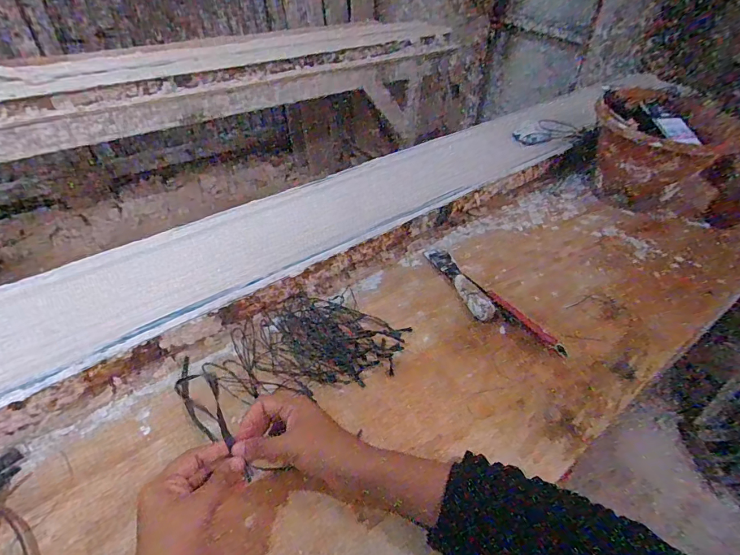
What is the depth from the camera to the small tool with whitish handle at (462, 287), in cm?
63.6
